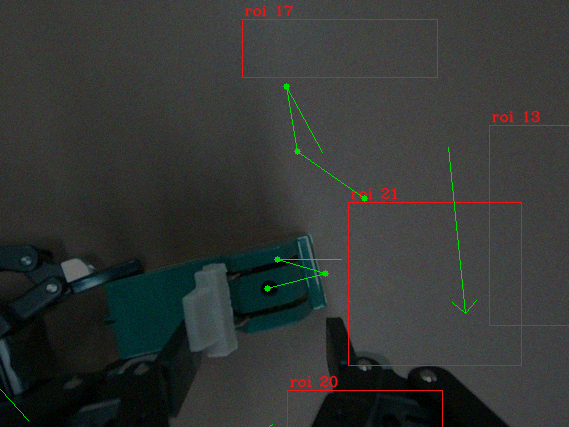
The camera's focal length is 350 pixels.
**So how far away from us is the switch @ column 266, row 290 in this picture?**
about 7.1in

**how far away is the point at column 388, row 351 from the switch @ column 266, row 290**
about 4.0in

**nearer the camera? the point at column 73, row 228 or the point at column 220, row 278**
the point at column 220, row 278

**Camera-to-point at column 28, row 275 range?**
about 7.1in

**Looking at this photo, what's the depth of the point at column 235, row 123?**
about 8.8in

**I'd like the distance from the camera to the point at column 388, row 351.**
about 8.8in

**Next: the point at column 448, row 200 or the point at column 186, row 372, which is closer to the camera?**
the point at column 186, row 372

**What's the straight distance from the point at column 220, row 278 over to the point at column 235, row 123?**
about 4.5in

